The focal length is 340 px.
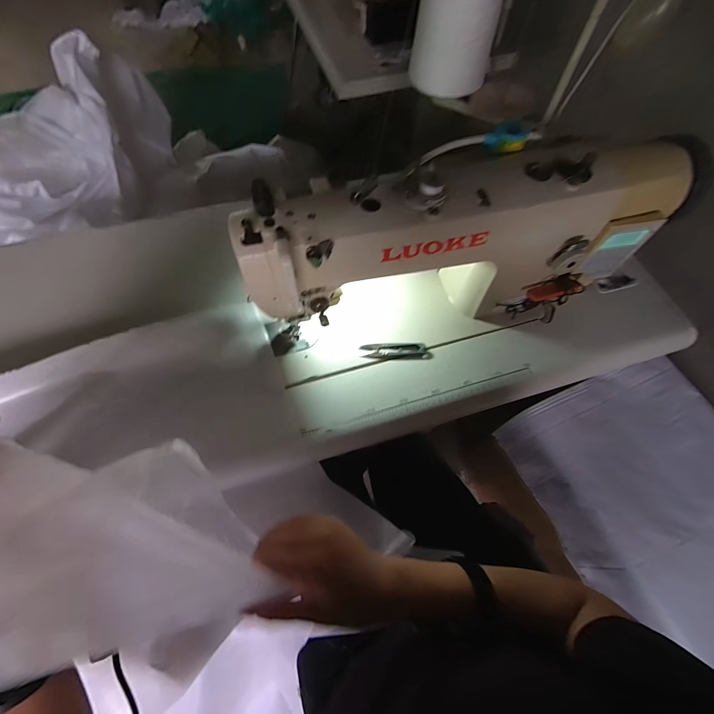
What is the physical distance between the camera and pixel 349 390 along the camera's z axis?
0.500 meters

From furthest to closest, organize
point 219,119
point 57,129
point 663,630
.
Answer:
point 219,119, point 57,129, point 663,630

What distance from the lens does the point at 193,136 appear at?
1.505m

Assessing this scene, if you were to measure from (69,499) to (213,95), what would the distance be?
96.51 inches

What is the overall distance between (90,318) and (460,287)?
2.233ft

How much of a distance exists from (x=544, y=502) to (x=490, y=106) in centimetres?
84.7

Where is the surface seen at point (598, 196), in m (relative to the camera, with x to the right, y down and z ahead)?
(0.272, -0.180, 0.382)

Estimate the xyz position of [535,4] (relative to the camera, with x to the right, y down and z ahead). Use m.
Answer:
(0.468, -0.924, 0.892)

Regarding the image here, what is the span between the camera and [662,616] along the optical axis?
60.3cm

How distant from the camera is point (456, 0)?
585mm

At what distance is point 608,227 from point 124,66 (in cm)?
145.6

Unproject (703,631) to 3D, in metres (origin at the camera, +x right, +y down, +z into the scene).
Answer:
(0.587, 0.465, 0.576)

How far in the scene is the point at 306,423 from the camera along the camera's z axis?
0.482 m

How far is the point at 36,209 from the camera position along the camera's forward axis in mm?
836

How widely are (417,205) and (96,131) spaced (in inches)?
40.47

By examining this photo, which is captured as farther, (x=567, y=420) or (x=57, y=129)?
(x=57, y=129)

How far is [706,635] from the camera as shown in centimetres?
57.3

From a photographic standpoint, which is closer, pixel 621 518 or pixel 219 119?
pixel 621 518

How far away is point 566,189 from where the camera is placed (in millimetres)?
388

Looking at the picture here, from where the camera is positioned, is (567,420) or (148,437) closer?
(148,437)

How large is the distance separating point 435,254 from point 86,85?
1105 millimetres

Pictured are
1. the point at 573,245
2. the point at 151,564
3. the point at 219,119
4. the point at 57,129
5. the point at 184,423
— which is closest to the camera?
the point at 151,564

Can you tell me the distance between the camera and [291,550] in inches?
10.74
